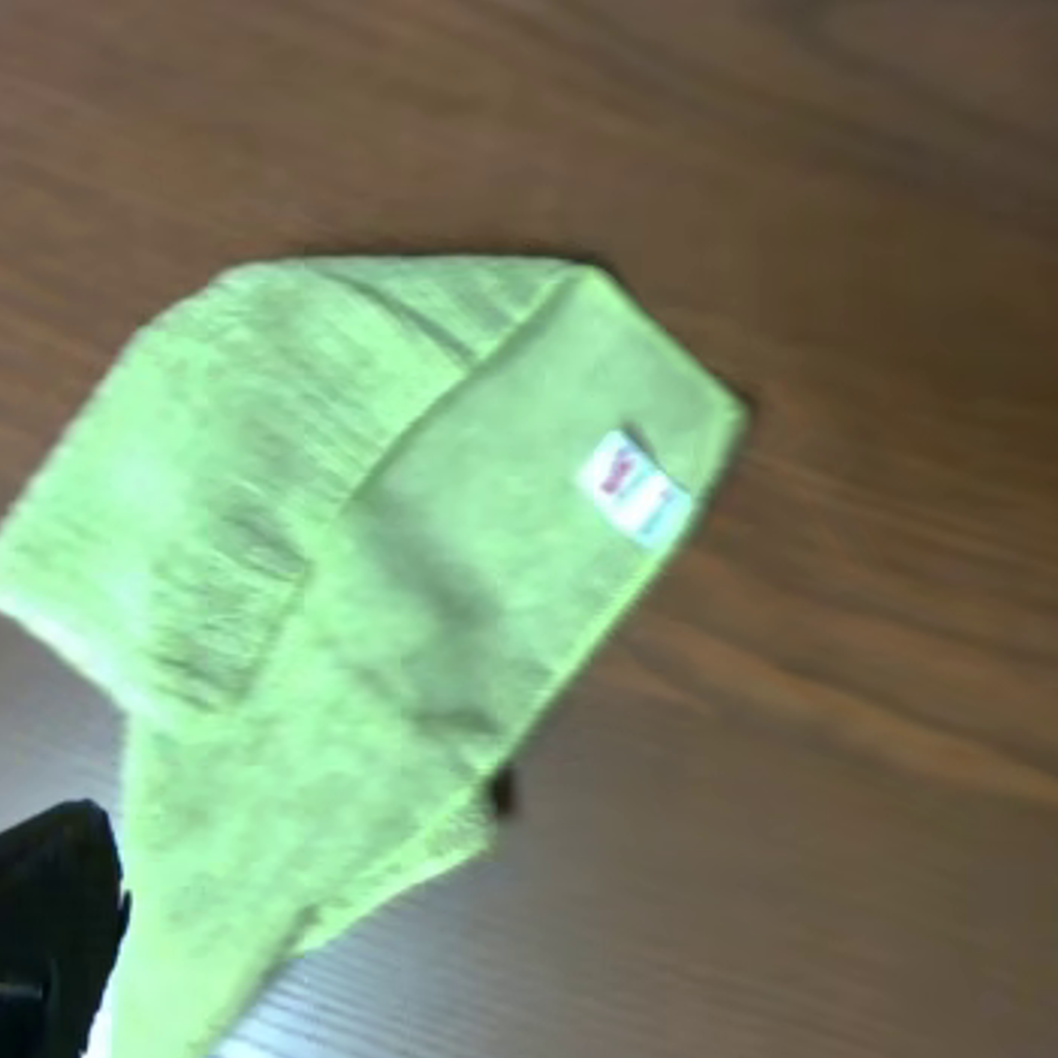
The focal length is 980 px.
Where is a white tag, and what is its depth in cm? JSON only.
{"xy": [625, 480], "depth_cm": 32.5}
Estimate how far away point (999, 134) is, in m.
0.341
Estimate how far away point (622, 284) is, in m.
0.336
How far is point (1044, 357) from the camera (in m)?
0.333
